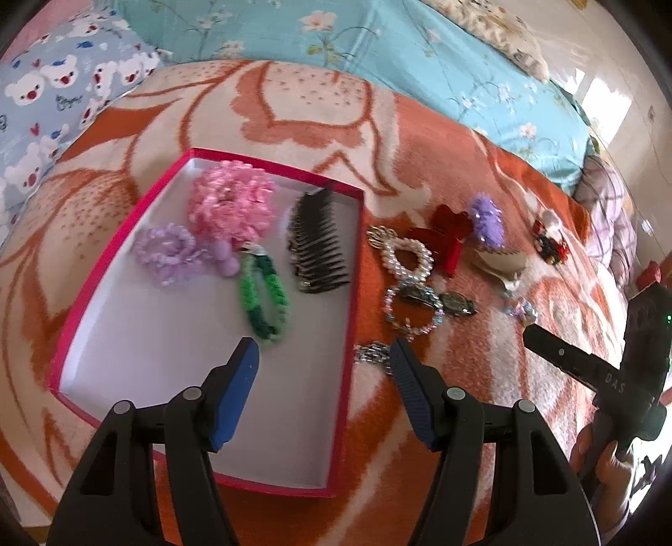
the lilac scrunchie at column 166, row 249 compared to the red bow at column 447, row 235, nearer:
lilac scrunchie
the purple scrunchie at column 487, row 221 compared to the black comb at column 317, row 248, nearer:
black comb
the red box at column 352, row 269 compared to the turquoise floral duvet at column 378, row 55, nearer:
red box
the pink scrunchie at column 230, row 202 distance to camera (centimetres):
20.7
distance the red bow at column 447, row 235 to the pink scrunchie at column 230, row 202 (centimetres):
25.2
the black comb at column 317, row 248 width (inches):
1.8
